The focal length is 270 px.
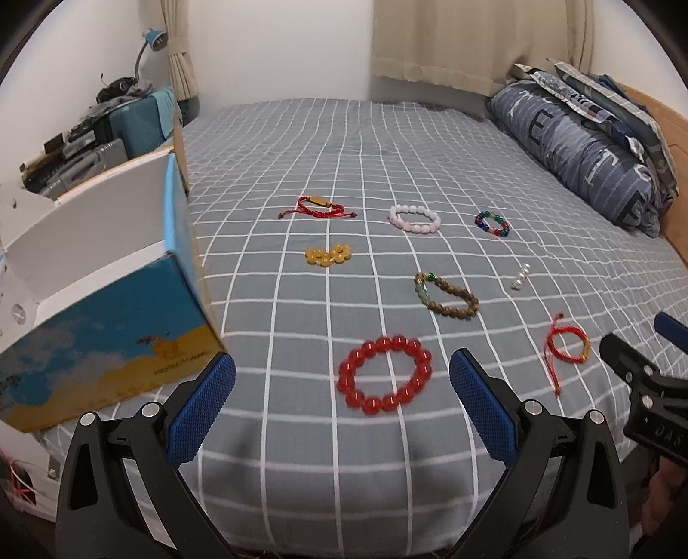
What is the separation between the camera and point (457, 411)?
0.562 feet

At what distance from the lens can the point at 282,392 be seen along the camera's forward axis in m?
0.183

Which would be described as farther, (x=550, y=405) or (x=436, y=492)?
(x=550, y=405)

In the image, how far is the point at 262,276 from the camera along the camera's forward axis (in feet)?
0.882

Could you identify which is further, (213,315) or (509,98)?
(509,98)

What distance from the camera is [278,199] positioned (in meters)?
0.398

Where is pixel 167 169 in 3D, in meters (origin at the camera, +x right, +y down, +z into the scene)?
(-0.177, -0.115, 0.208)

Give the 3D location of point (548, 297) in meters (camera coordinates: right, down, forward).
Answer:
(0.253, 0.019, 0.252)

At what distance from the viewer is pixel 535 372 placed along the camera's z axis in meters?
0.185

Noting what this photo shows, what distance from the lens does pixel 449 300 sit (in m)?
0.253

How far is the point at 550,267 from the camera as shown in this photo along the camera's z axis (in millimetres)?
293

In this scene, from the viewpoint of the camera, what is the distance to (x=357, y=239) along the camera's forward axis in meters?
0.319

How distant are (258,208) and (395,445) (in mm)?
357

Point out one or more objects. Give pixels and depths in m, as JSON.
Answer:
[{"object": "bed", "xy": [387, 142], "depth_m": 0.691}]

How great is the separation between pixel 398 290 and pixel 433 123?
91.7cm

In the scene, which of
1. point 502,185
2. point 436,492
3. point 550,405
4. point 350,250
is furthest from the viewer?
point 502,185

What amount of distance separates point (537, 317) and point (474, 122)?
106.7 cm

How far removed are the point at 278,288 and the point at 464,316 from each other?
0.184 metres
